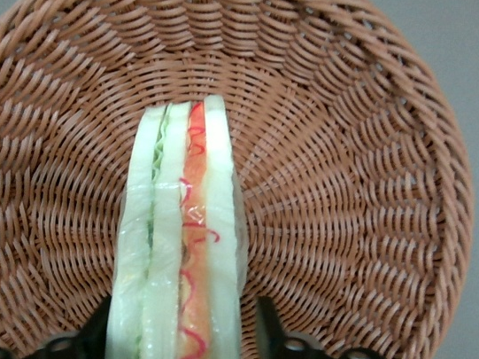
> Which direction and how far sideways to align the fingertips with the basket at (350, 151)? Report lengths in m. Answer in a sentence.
To line the gripper up with the basket at (350, 151), it needs to move 0.097 m to the right.
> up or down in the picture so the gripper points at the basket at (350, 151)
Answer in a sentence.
For the fingers to point right at the basket at (350, 151), the wrist-cam view says move up.
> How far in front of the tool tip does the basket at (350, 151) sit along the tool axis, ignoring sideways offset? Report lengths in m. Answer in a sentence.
The along-axis distance from the fingertips to the basket at (350, 151) works out to 0.064 m.
